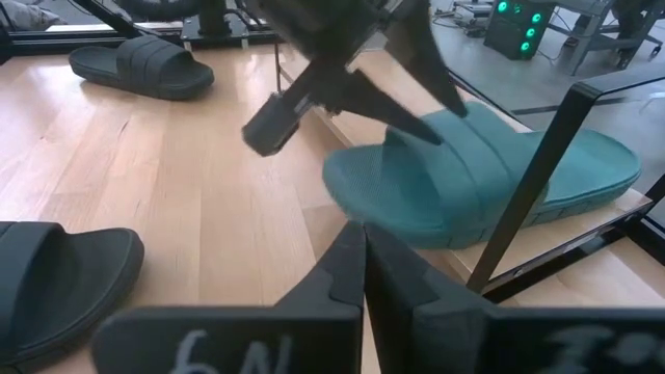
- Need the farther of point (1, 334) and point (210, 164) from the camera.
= point (210, 164)
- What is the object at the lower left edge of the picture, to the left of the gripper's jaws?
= It is a black item of open footwear, partly cut off by the edge of the picture.
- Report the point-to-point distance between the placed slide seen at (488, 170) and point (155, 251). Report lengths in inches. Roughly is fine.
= 11
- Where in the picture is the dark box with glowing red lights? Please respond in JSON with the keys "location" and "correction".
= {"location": "in the background, near the top right", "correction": "The lights on the dark box are green, not red."}
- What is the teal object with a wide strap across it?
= It is a teal slide sandal.
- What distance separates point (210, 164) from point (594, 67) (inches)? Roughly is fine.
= 156
